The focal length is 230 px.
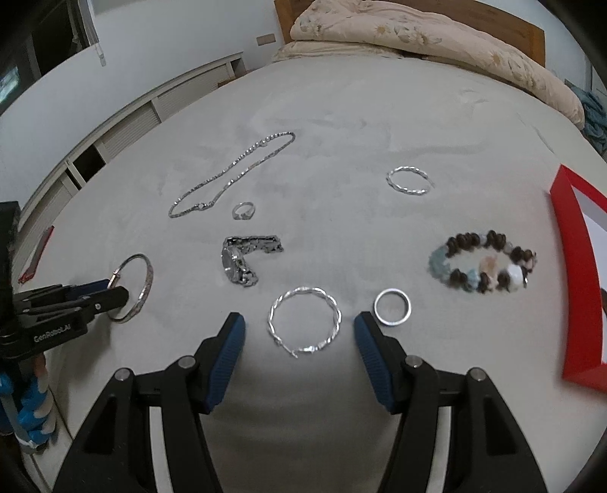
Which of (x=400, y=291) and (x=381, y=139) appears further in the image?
(x=381, y=139)

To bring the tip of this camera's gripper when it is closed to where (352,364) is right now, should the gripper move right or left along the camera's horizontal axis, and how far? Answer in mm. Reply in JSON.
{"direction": "right", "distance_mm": 24}

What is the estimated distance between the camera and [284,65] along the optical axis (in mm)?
796

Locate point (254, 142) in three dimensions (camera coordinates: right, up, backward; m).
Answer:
(-0.057, 0.142, -0.264)

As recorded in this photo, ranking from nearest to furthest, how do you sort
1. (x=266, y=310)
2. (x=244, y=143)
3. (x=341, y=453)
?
(x=341, y=453)
(x=266, y=310)
(x=244, y=143)

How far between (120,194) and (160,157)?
95mm

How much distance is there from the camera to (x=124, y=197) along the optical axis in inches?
10.86

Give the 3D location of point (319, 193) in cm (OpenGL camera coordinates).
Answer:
(1.5, 4.8, -17.8)

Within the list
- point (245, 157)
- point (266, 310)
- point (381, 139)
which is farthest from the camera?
point (245, 157)

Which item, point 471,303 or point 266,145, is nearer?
point 471,303

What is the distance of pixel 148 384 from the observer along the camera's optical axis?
62 mm

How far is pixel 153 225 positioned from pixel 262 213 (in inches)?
4.87

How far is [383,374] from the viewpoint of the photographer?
0.072 metres

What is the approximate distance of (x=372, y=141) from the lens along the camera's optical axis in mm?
216

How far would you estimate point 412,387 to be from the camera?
0.062m

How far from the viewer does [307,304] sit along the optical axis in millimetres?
125

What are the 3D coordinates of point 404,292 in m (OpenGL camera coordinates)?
(0.057, -0.021, -0.117)

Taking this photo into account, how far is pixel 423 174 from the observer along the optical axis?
0.172 metres

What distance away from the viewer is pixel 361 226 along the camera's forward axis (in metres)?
0.150

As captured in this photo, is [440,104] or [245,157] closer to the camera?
[245,157]

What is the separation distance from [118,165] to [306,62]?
33.00 inches

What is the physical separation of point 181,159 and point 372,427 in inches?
14.58

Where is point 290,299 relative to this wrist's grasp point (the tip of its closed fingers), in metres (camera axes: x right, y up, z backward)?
(-0.006, 0.012, 0.000)

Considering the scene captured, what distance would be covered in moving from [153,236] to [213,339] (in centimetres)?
15.5

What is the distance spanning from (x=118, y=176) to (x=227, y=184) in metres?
0.362

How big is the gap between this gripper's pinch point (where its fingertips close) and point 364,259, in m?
0.051

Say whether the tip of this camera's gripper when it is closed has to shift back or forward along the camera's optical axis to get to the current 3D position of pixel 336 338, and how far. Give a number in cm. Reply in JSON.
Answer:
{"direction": "back", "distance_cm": 1.8}
